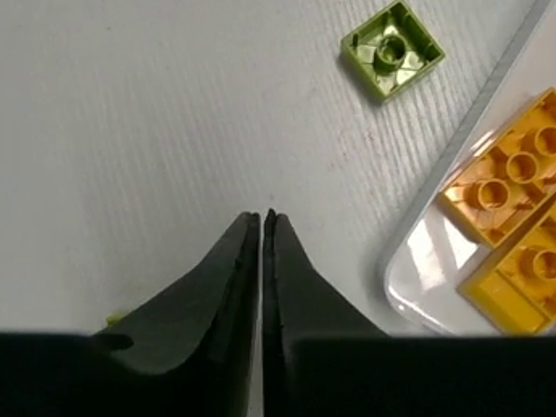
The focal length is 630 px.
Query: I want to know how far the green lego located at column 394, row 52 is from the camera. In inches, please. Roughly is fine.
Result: 11 inches
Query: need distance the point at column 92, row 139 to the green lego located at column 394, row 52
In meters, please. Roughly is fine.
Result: 0.14 meters
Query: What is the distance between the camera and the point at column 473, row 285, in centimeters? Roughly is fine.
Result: 26 centimeters
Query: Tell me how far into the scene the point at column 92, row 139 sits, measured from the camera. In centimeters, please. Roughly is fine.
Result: 29 centimeters
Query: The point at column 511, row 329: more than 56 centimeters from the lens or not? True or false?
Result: false
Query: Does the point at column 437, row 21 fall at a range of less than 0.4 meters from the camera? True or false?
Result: true
